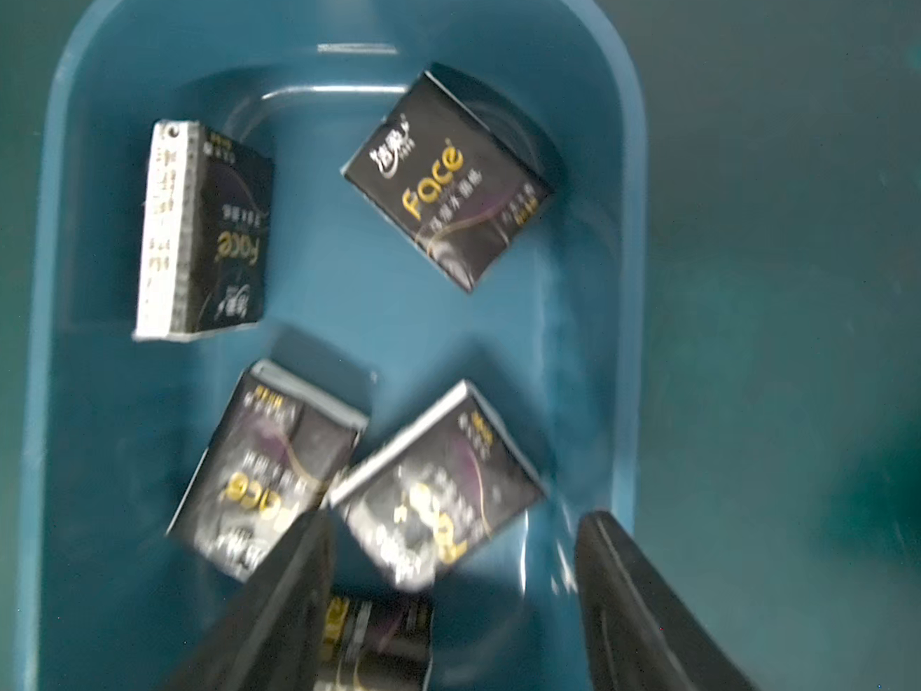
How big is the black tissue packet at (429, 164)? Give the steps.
True size ~ 6.2 cm
Endpoints: (384, 121), (511, 243)
Apparent size = sqrt((511 - 384)**2 + (243 - 121)**2) = 176 px
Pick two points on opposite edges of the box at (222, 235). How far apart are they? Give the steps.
True size ~ 4.5 cm
Endpoints: (143, 228), (267, 239)
Apparent size = sqrt((267 - 143)**2 + (239 - 228)**2) = 124 px
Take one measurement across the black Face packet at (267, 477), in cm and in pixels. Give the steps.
True size ~ 4.4 cm
Endpoints: (209, 445), (316, 505)
Apparent size = sqrt((316 - 209)**2 + (505 - 445)**2) = 123 px
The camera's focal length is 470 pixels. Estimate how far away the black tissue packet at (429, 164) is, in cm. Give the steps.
Depth = focal length * true size / apparent size = 470 * 6.2 / 176 = 16.6 cm
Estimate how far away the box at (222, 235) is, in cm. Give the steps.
Depth = focal length * true size / apparent size = 470 * 4.5 / 124 = 17.1 cm
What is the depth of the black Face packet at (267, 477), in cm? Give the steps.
Depth = focal length * true size / apparent size = 470 * 4.4 / 123 = 16.8 cm
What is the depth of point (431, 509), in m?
0.167
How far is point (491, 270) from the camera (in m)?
0.191
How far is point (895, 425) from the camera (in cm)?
18.9
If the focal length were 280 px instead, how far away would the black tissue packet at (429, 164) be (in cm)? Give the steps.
Depth = focal length * true size / apparent size = 280 * 6.2 / 176 = 9.9 cm
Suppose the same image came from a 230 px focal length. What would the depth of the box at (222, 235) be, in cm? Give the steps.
Depth = focal length * true size / apparent size = 230 * 4.5 / 124 = 8.3 cm
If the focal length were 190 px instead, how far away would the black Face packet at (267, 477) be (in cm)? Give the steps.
Depth = focal length * true size / apparent size = 190 * 4.4 / 123 = 6.8 cm
